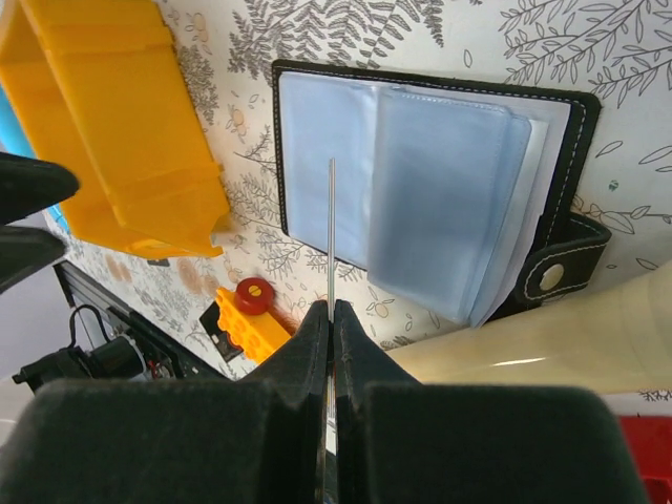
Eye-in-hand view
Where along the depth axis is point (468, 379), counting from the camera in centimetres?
17.4
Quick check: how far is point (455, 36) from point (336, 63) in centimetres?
6.1
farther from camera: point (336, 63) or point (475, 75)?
point (336, 63)
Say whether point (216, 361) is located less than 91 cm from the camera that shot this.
Yes
